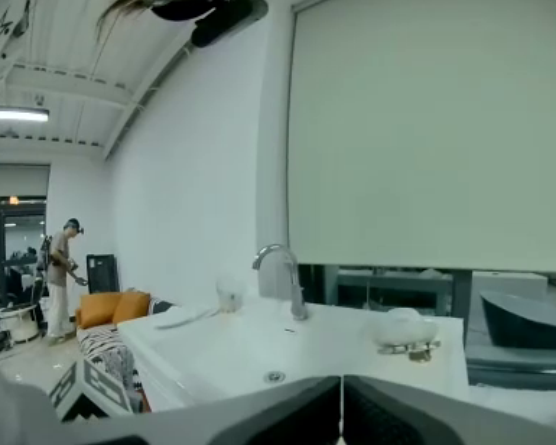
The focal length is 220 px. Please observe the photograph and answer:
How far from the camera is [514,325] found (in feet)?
2.125

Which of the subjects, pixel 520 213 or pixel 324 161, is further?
pixel 324 161

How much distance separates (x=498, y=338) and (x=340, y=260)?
1.142m

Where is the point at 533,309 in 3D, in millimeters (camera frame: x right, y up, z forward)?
(1525, -472, 653)

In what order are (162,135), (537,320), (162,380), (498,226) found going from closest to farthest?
(162,380)
(498,226)
(537,320)
(162,135)

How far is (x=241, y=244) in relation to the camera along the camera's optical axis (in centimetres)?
98.5

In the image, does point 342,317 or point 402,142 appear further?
point 402,142

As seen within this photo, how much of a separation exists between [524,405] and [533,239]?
64.7cm

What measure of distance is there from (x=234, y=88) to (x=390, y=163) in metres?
0.895

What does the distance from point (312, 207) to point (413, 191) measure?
1.433 ft

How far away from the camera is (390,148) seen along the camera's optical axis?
746 mm

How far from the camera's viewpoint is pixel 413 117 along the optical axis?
2.267ft

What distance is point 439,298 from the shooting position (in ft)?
3.222

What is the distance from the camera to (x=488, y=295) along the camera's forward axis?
3.145 feet

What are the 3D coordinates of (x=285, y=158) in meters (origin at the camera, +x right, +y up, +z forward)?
(0.028, 0.316, 1.092)

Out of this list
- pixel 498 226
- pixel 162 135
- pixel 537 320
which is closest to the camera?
pixel 498 226

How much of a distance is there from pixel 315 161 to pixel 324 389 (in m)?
0.974

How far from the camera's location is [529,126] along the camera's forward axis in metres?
0.407

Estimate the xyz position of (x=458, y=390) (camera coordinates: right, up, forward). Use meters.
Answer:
(0.283, -0.274, 0.204)

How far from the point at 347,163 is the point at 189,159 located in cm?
95.9

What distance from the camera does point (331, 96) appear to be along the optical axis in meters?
0.944

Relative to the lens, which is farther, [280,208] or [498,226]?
[280,208]

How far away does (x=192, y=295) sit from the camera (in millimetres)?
1282
